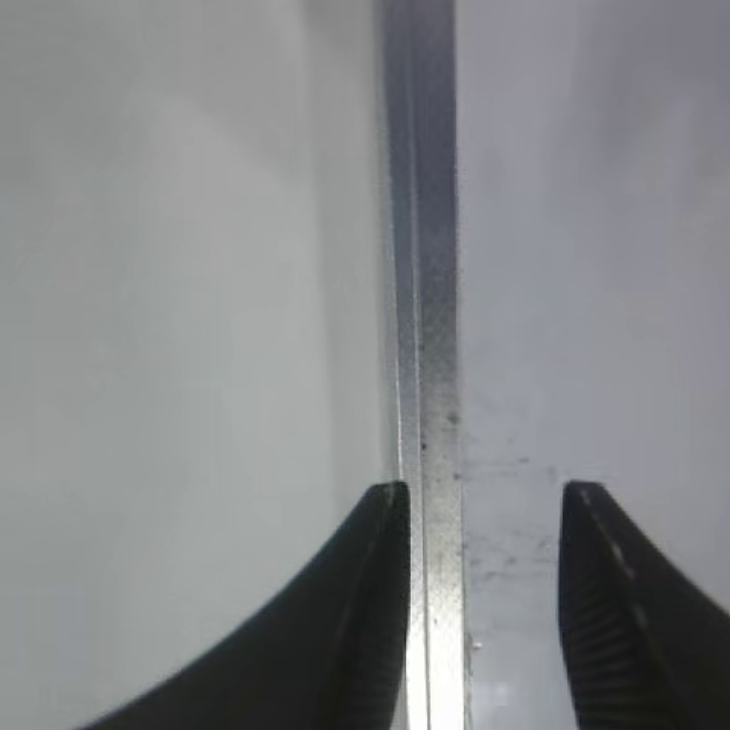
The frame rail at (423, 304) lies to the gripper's left.
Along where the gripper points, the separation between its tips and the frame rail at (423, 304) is 8.1 centimeters.
